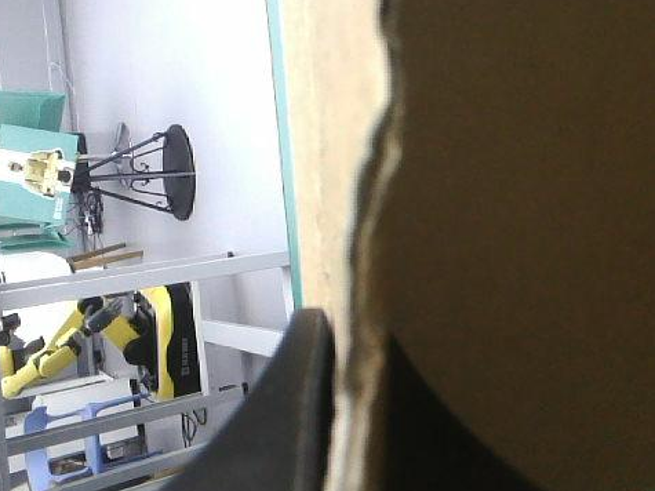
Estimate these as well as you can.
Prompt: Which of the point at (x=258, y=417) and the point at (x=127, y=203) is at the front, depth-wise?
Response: the point at (x=258, y=417)

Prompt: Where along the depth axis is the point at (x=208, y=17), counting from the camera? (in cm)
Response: 278 cm

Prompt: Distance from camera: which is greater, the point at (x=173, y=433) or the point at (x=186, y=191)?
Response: the point at (x=173, y=433)

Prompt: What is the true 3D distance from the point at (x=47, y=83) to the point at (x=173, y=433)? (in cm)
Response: 233 cm

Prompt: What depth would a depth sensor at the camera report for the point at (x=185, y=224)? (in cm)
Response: 319 cm

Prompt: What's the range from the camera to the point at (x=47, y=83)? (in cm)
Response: 431 cm

